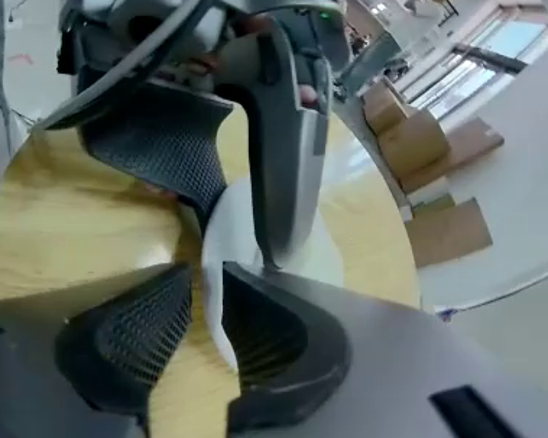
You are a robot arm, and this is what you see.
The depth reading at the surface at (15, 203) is 58 millimeters.
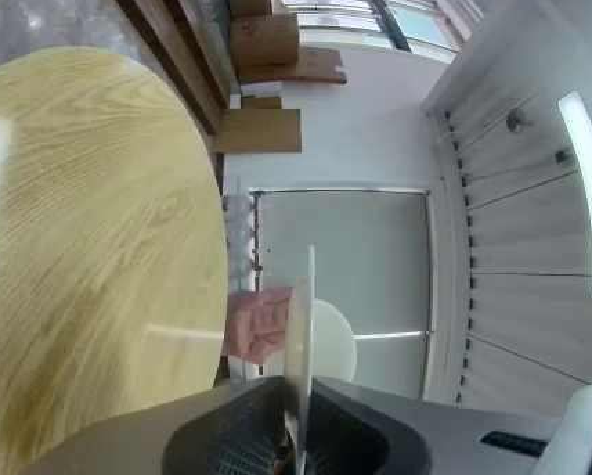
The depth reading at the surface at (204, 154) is 414 millimeters.
